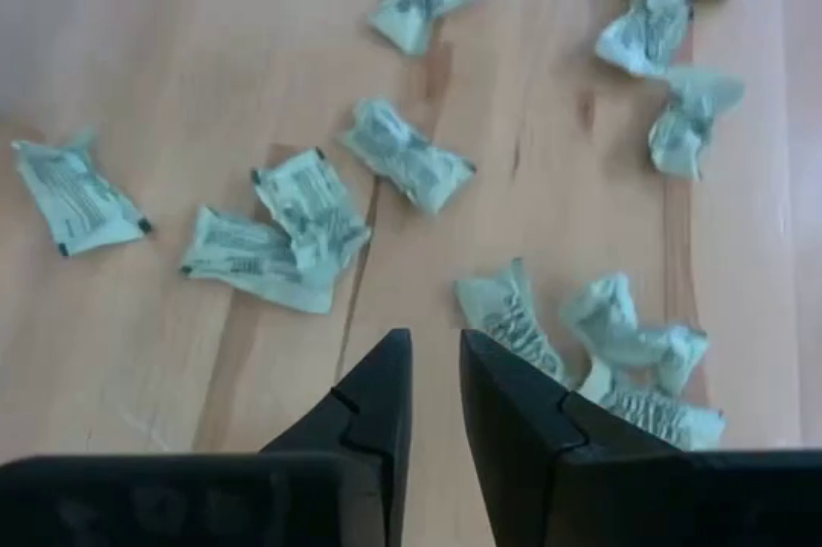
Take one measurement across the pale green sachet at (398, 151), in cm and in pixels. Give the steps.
Actual span ~ 5.0 cm
Endpoints: (355, 119), (454, 192)
Span in pixels = sqrt((454 - 355)**2 + (192 - 119)**2) = 123 px
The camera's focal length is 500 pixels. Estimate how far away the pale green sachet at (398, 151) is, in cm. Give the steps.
Depth = focal length * actual span / span in pixels = 500 * 5.0 / 123 = 20.3 cm
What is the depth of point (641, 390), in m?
0.177
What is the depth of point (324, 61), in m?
0.212
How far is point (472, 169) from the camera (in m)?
0.193
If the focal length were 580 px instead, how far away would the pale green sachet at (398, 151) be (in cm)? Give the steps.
Depth = focal length * actual span / span in pixels = 580 * 5.0 / 123 = 23.6 cm
